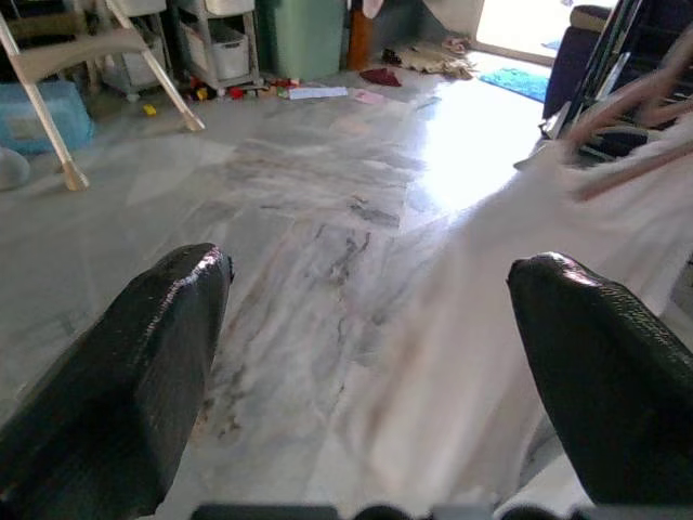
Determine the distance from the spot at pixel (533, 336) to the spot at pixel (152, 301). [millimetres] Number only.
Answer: 74
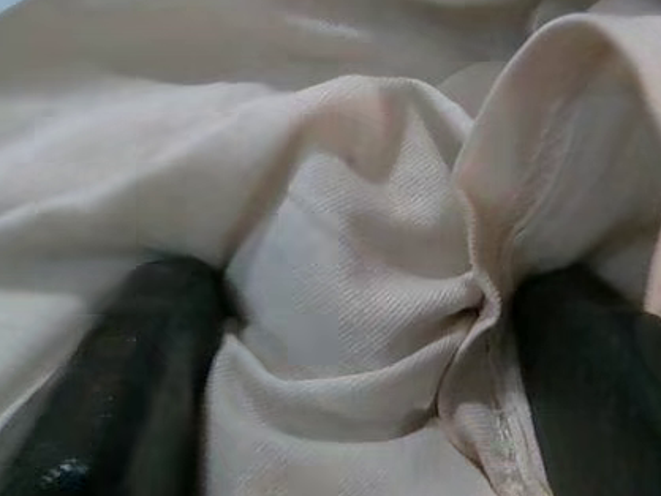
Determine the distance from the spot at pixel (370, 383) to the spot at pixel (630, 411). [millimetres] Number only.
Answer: 30
